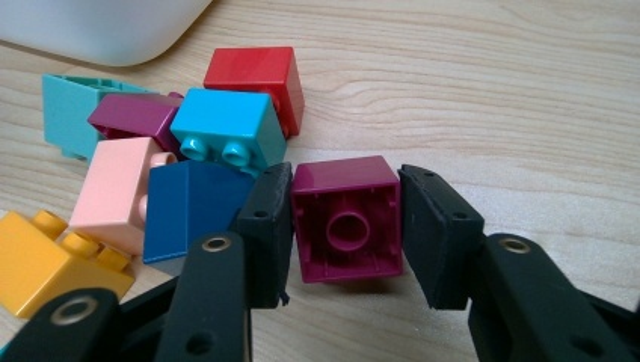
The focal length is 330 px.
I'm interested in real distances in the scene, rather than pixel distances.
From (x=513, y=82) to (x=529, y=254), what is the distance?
0.354 ft

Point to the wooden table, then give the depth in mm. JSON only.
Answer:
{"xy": [527, 97], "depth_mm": 140}

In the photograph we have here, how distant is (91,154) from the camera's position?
0.435ft

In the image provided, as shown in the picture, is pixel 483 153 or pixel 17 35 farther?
pixel 17 35

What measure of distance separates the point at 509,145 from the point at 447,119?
26 mm

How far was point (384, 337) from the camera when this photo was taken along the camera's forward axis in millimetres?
102

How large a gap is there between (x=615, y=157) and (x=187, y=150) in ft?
0.513

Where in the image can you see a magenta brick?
(347, 219)

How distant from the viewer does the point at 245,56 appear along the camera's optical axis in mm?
124

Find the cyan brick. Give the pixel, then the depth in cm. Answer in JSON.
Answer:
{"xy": [227, 128], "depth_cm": 10.8}

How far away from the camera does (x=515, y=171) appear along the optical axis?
12.4 centimetres

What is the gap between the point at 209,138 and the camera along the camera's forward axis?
0.361 ft

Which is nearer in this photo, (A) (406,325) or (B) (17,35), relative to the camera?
(A) (406,325)

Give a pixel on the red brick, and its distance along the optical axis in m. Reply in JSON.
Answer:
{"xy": [257, 74], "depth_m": 0.119}

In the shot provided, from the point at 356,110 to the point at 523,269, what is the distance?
10.0cm

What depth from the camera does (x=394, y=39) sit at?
0.165 meters

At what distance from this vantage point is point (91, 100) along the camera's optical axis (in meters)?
0.126

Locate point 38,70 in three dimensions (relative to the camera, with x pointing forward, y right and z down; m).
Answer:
(0.185, -0.160, -0.064)

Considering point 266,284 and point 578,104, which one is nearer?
point 266,284

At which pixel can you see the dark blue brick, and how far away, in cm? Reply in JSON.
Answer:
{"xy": [189, 210], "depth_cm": 9.5}

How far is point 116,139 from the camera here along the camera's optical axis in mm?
121

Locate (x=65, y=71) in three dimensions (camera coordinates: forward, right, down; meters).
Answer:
(0.182, -0.142, -0.062)
